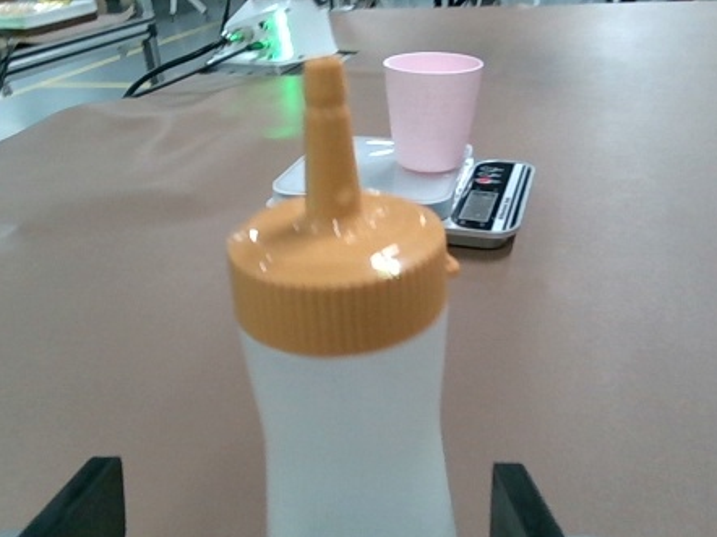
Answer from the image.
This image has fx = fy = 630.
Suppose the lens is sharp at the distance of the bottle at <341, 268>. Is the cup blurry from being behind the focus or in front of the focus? behind the focus
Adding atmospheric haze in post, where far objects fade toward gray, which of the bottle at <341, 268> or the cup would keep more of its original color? the bottle
